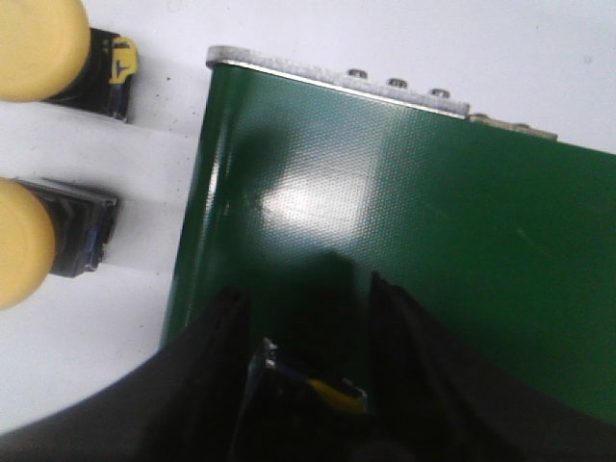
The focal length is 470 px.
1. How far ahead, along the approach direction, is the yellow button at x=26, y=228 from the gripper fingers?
About 24 mm.
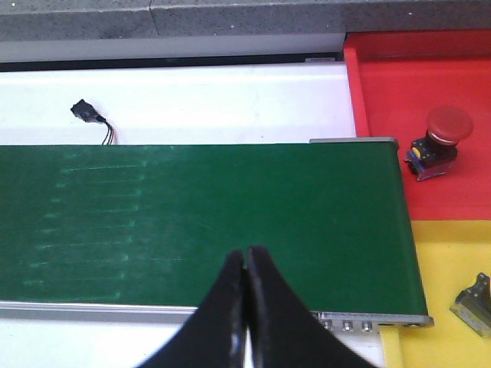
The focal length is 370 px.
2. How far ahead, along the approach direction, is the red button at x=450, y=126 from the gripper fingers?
About 219 mm.
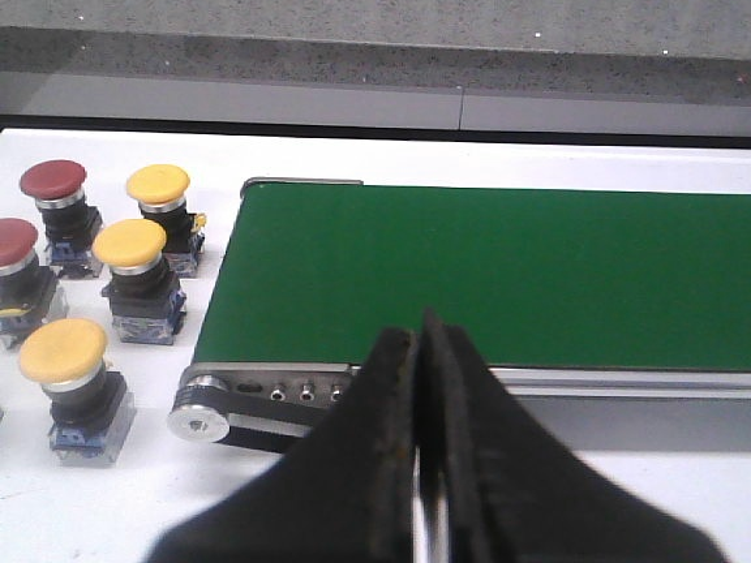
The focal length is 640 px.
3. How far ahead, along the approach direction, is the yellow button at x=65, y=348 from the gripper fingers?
About 174 mm.
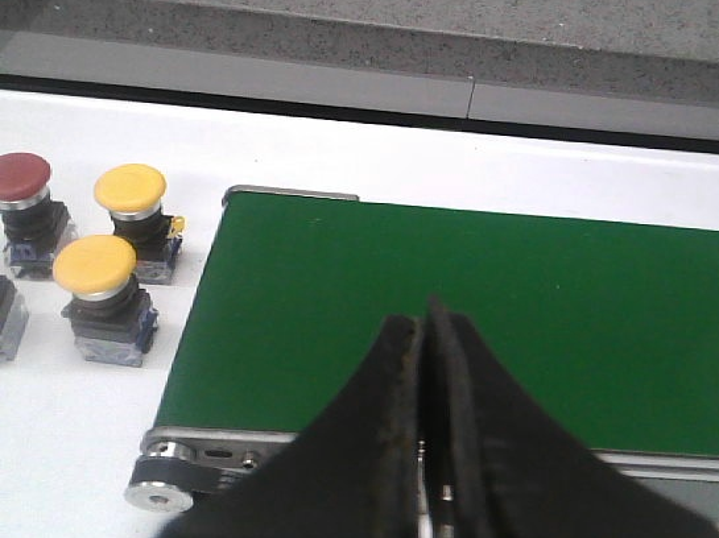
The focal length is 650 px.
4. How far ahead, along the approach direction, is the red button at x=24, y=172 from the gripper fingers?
About 260 mm.
